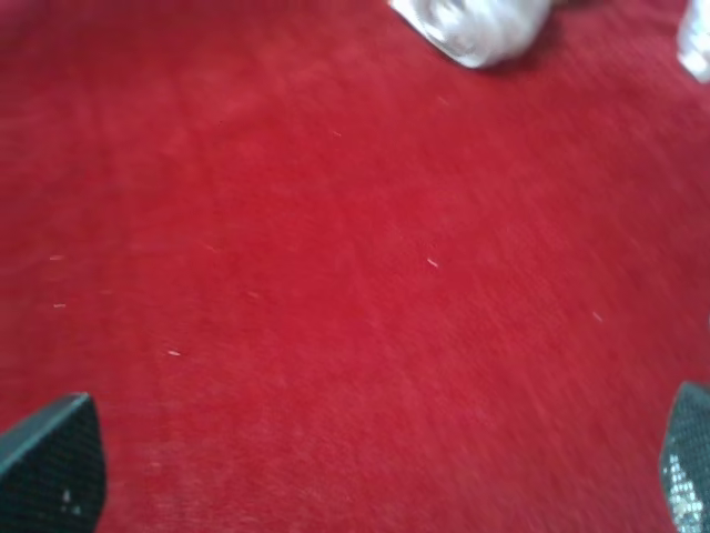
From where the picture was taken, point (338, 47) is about 42.3 cm away.
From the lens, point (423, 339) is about 30.9 cm away.
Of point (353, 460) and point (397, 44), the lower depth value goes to point (353, 460).
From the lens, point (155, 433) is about 29.4 cm away.
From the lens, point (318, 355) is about 30.8 cm away.
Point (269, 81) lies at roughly 41.0 cm from the camera.
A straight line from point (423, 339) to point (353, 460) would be 6.4 cm long.
